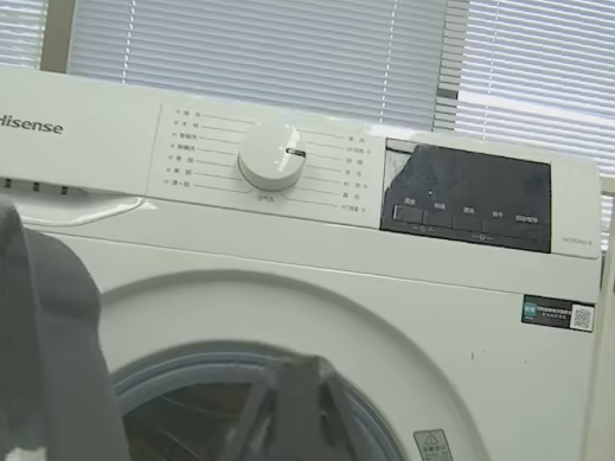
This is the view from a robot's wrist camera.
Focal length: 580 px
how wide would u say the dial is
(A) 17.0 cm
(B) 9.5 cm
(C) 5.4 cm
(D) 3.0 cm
C
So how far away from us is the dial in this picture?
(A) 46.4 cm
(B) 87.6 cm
A
